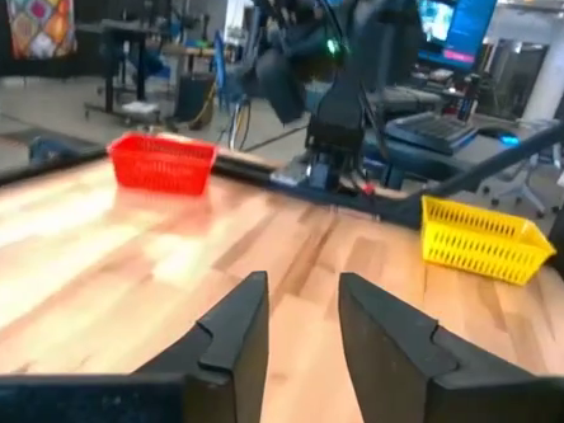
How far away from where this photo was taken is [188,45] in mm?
4620

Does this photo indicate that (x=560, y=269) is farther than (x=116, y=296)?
Yes

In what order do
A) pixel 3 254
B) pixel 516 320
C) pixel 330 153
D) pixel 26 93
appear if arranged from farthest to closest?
pixel 26 93
pixel 330 153
pixel 516 320
pixel 3 254

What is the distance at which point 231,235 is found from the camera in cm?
51.8

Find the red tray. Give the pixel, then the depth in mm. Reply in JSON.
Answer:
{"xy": [163, 164], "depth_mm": 588}

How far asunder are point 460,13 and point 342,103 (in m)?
0.831

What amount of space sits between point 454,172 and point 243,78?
23.49 inches

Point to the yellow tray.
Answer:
(488, 234)

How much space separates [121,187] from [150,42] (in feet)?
13.589

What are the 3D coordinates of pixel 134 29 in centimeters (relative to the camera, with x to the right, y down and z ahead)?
(-138.9, -170.1, 381.3)

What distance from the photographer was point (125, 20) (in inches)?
146.98

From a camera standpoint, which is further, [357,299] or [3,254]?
[3,254]

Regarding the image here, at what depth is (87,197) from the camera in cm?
54.8

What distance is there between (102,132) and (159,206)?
11.545 feet

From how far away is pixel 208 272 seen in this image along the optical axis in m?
0.428

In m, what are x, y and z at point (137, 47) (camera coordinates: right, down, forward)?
(-1.471, -1.668, 4.149)

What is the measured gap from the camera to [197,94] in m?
4.279

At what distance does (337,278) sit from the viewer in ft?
1.523

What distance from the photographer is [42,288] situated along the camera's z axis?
35.4 cm
